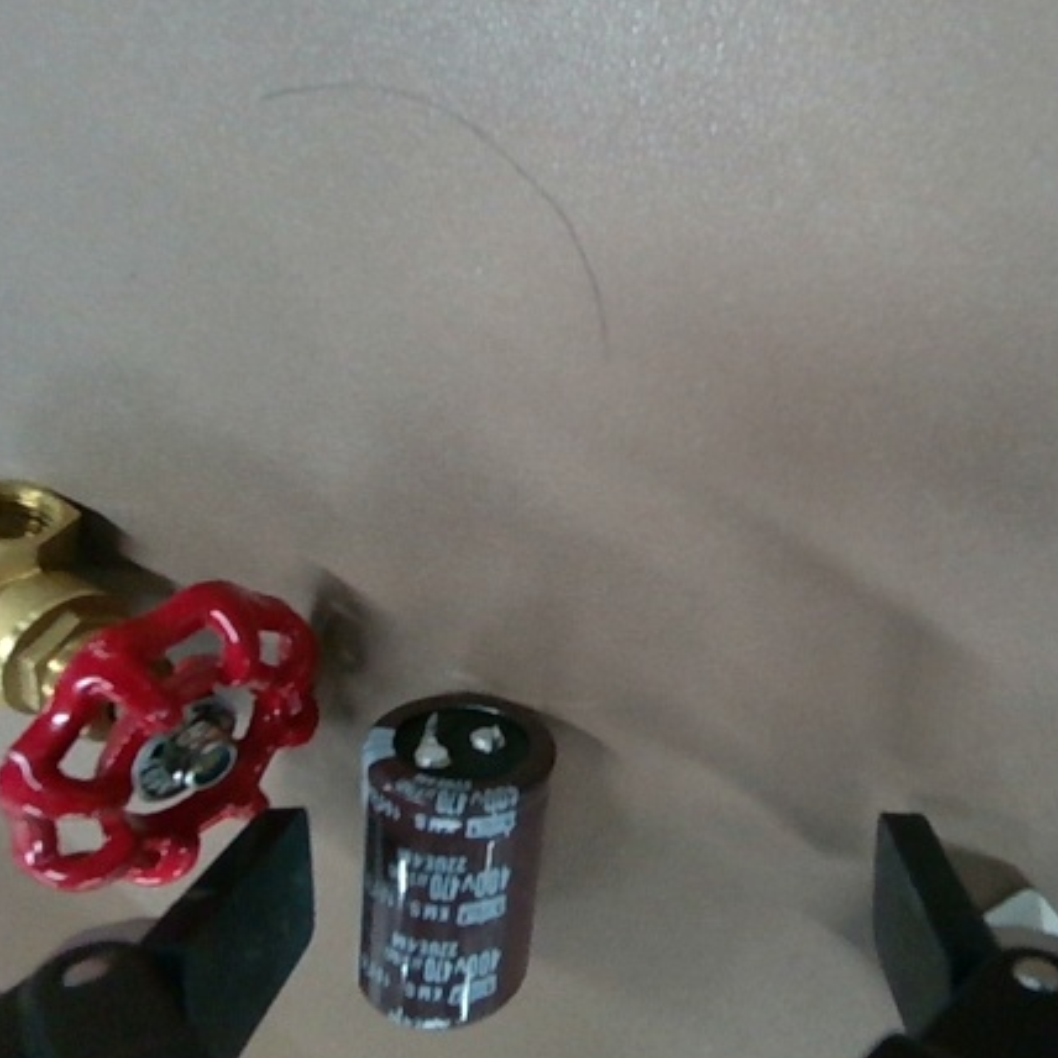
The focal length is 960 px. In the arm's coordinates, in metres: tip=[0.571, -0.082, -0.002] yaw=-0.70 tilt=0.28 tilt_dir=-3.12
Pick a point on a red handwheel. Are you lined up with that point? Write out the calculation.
Red handwheel: at (152, 725)
Where the gripper would land: (601, 845)
Gap right in the image ≈ -0.053 m
Gap up in the image ≈ 0.039 m
Image right, in the arm's axes = (cos(yaw), sin(yaw)) = (cos(-0.70), sin(-0.70)) = (0.765, -0.644)
Image up, in the arm's axes = (-sin(yaw), cos(yaw)) = (0.644, 0.765)
Move = gap right × image right + gap up × image up = -0.053 × (0.765, -0.644) + 0.039 × (0.644, 0.765) = (-0.015, 0.064) m
New position = tip + move = (0.571, -0.082) + (-0.015, 0.064) = (0.556, -0.018) m
Length of the move = √((-0.015)² + 0.064²) = 0.066 m
Lined up (within 0.02 m)? 0.066 ≥ 0.02, so no
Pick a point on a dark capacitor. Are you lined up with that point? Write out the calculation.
Dark capacitor: at (456, 888)
Where the gripper would land: (601, 845)
Gap right in the image ≈ -0.015 m
Gap up in the image ≈ 0.008 m, ignoring height (the point only appears below the landing spot because of the viewpoint)
Image right, in the arm's axes = (cos(yaw), sin(yaw)) = (cos(-0.70), sin(-0.70)) = (0.765, -0.644)
Image up, in the arm's axes = (-sin(yaw), cos(yaw)) = (0.644, 0.765)
Move = gap right × image right + gap up × image up = -0.015 × (0.765, -0.644) + 0.008 × (0.644, 0.765) = (-0.006, 0.016) m
New position = tip + move = (0.571, -0.082) + (-0.006, 0.016) = (0.565, -0.066) m
Length of the move = √((-0.006)² + 0.016²) = 0.017 m
Lined up (within 0.02 m)? 0.017 < 0.02, so yes
